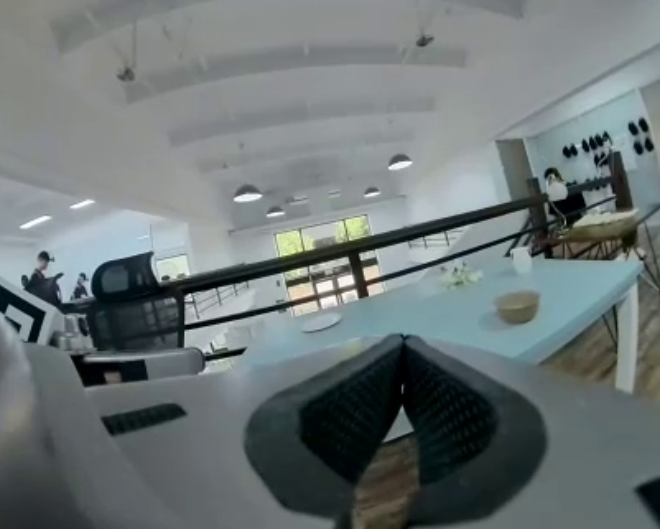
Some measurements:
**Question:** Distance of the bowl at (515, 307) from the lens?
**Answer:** 0.46 metres

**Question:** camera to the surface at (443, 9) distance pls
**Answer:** 1.79 metres

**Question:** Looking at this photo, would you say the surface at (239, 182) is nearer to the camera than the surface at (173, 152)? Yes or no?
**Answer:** no

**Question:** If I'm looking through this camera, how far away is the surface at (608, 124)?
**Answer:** 2.06 metres

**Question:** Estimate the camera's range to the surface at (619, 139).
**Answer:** 1.95 metres

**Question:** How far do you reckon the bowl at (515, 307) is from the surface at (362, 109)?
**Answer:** 4.92 metres

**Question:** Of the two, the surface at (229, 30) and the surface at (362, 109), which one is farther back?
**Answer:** the surface at (362, 109)

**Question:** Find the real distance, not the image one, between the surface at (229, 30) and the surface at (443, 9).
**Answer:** 2.68 metres

